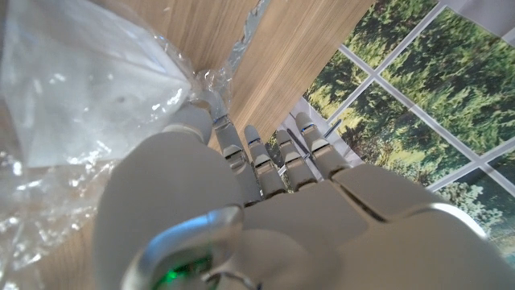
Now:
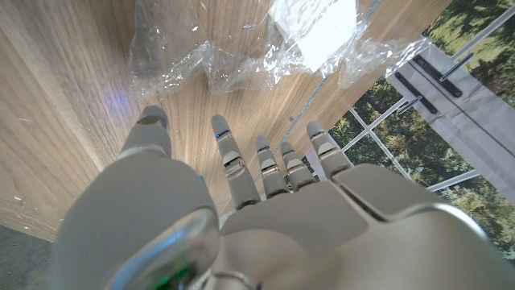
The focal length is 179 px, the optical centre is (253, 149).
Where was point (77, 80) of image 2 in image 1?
out of view
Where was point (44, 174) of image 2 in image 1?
out of view
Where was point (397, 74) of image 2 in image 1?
[288, 130]
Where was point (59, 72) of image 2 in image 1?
out of view
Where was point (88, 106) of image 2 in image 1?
out of view
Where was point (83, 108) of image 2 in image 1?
out of view
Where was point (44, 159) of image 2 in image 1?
out of view
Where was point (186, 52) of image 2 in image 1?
out of view
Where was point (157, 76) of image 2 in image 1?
out of view
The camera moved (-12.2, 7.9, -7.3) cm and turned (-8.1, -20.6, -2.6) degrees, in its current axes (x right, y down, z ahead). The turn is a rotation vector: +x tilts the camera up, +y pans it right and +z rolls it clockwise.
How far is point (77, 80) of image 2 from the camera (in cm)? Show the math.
Same point in image 1: out of view, so can't triangulate
Depth by eye ≈ 13.8 cm
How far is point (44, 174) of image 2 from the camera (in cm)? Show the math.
Same point in image 1: out of view, so can't triangulate
Depth by eye ≈ 18.7 cm
